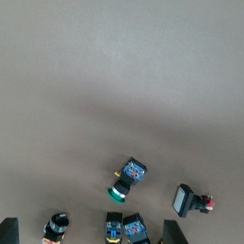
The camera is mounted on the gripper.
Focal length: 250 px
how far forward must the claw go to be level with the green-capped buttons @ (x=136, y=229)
26.9 cm
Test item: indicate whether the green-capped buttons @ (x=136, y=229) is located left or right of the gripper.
Right
